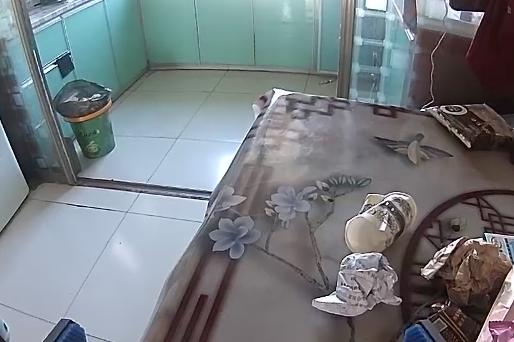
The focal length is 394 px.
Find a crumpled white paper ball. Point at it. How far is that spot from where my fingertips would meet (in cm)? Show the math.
Where the fingertips would meet: at (245, 319), depth ≈ 13.1 cm
Crumpled white paper ball: at (356, 284), depth ≈ 34.2 cm
Forward = object depth − fingertip depth = 34.2 − 13.1 = 21.1 cm
Right of the fingertips ≈ 10.1 cm
Down from the fingertips ≈ 2.7 cm
Total distance = √(forward² + right² + down²) = √(21.1² + 10.1² + 2.7²) = 23.5 cm
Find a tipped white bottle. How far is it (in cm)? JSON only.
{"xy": [379, 220], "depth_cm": 40.9}
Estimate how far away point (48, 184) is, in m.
1.820
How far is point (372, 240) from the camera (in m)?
0.407
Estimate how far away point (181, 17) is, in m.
2.477
